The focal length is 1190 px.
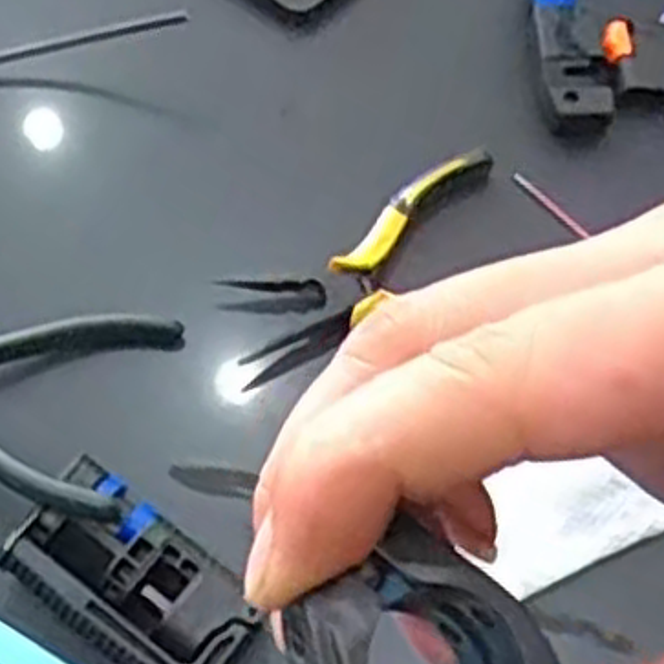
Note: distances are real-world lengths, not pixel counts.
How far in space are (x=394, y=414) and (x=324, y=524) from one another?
16 millimetres

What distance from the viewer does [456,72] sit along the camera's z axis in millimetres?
606

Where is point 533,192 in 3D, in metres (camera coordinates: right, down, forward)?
(0.099, -0.069, 0.588)

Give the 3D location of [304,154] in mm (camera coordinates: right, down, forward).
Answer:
(-14, -94, 625)

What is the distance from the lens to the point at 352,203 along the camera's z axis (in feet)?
2.060

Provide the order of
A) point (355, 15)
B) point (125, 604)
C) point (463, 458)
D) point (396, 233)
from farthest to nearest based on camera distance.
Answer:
point (355, 15) → point (396, 233) → point (125, 604) → point (463, 458)

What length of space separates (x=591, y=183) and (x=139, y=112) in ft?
0.778

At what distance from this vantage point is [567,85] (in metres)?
0.599

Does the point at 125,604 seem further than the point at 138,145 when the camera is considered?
No

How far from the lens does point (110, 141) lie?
63.0 cm

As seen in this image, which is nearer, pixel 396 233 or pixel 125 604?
pixel 125 604

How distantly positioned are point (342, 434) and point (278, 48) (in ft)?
1.632

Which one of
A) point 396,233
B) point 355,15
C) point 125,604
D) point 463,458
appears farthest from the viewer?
point 355,15

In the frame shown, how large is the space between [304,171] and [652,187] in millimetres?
177

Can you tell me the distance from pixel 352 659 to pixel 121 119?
1.671ft

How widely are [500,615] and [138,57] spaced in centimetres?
50.4

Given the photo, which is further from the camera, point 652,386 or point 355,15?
point 355,15

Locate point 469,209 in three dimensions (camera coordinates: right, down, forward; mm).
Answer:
(66, -59, 572)

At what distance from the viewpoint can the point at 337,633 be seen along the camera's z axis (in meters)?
0.156

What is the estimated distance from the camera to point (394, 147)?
0.614 metres

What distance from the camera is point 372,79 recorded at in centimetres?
61.3

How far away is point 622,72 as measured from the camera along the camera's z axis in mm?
607

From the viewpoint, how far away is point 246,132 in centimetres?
62.4
